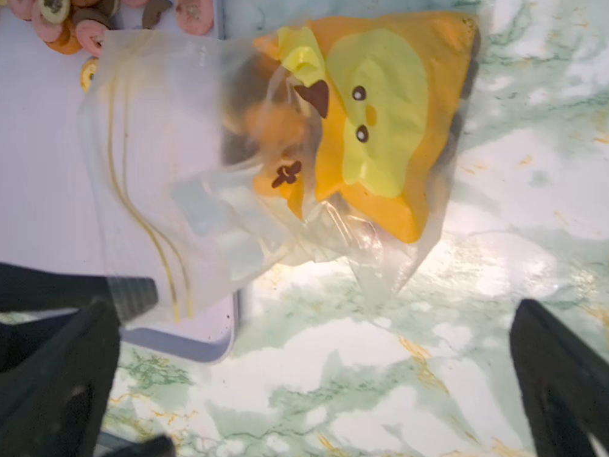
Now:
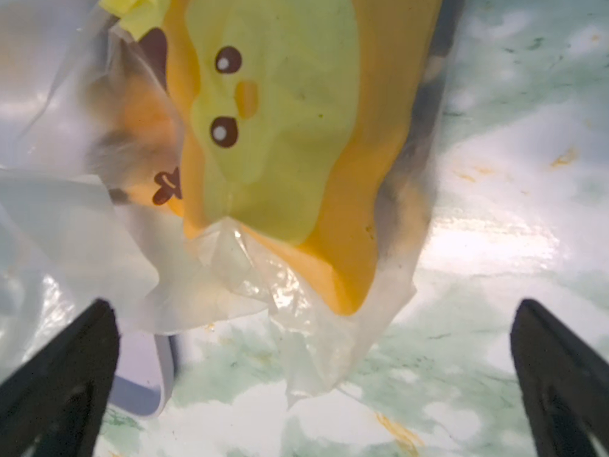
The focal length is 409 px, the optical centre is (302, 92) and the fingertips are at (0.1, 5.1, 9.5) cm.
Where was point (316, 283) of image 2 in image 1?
[396, 224]
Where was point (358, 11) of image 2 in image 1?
[427, 72]
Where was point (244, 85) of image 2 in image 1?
[369, 108]
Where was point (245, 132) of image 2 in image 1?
[371, 134]
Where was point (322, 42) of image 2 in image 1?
[409, 87]
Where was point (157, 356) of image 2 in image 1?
[231, 310]
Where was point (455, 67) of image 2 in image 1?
[469, 105]
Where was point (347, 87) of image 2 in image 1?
[421, 113]
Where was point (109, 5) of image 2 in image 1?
[287, 65]
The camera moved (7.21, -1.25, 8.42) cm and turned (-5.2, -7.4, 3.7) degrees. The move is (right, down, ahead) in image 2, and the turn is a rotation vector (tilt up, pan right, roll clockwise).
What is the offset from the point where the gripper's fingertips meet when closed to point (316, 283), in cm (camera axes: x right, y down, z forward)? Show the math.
Same point in image 1: (396, 224)
Lens distortion: small
Without the rotation = (396, 224) rotated by (5.2, 7.4, -3.7) degrees = (458, 180)
Parallax in x = 458 - 316 = 142 px
Pixels from centre = 458 - 302 = 156 px
Depth = (focal length * move right - pixels from centre * move ahead) / parallax = (409 * 7.21 - 156 * 8.42) / 142 = (2948.89 - 1313.52) / 142 = 1635.37 / 142 = 11.5 cm
Right of the camera ≈ 0.4 cm
Down from the camera ≈ 5.0 cm
From the fingertips = (right, down, depth) - fingertips = (0.4, 5.0, 11.5) - (0.1, 5.1, 9.5) = (0.3, -0.1, 2.0) cm
Would closing now pinch that exact spot? no
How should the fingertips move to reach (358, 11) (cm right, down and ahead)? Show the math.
Same point in image 1: (427, 72)
Lens distortion: small
Without the rotation = (427, 72) rotated by (5.2, 7.4, -3.7) degrees = (486, 22)
Parallax in x = 486 - 358 = 128 px
Pixels from centre = 486 - 302 = 184 px
Depth = (focal length * move right - pixels from centre * move ahead) / parallax = (409 * 7.21 - 184 * 8.42) / 128 = (2948.89 - 1549.28) / 128 = 1399.61 / 128 = 10.9 cm
Right of the camera ≈ 1.5 cm
Down from the camera ≈ -2.0 cm
From the fingertips = (right, down, depth) - fingertips = (1.5, -2.0, 10.9) - (0.1, 5.1, 9.5) = (1.4, -7.1, 1.4) cm
Would closing now pinch that exact spot? no
